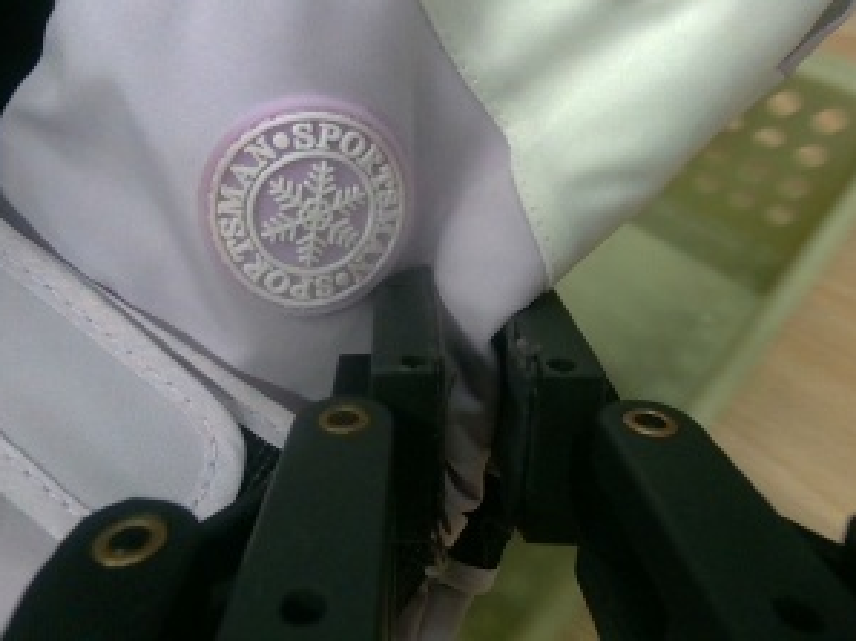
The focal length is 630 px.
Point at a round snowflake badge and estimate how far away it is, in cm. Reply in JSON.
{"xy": [305, 211], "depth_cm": 8.7}
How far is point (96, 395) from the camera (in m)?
0.088
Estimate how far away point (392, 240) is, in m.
0.093
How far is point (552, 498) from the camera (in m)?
0.081
